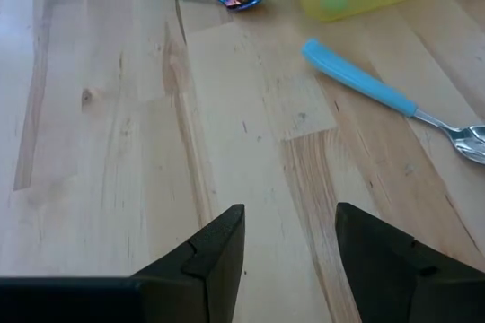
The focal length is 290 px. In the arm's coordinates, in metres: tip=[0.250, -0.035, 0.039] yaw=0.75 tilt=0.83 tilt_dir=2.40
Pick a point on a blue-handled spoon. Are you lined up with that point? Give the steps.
Blue-handled spoon: at (403, 100)
Spot straight below the gripper: (292, 246)
Error right in the picture: about 0.075 m
Error up in the picture: about 0.090 m
Picture right, in the arm's axes = (cos(yaw), sin(yaw)) = (cos(0.75), sin(0.75)) = (0.732, 0.682)
Picture up, in the arm's axes = (-sin(yaw), cos(yaw)) = (-0.682, 0.732)
Move = error right * picture right + error up * picture up = 0.075 * (0.732, 0.682) + 0.090 * (-0.682, 0.732) = (-0.006, 0.117) m
Goal = tip + move = (0.250, -0.035) + (-0.006, 0.117) = (0.244, 0.082) m
Length of the move = sqrt((-0.006)^2 + 0.117^2) = 0.117 m
Lined up (within 0.02 m)? 0.117 >= 0.02, so no
